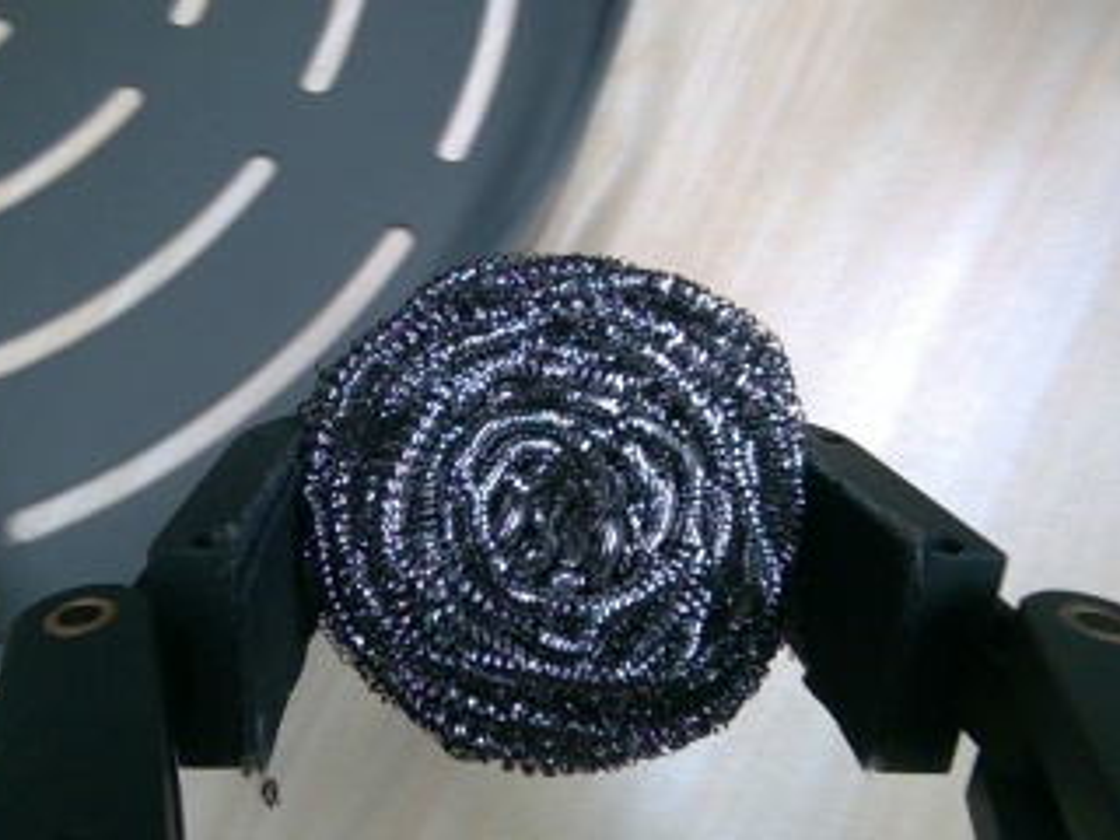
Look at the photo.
(1) Suppose a robot must pull the slotted tray located at (173, 183), not push it, so it lines up with the image centre. Which side of the slotted tray located at (173, 183) should the gripper hold, right or left?
Solution: Right.
(2) If a hook dragged the slotted tray located at (173, 183) horizontally until it reached the nearer side edge of the picture, would it move right or left?
Solution: Left.
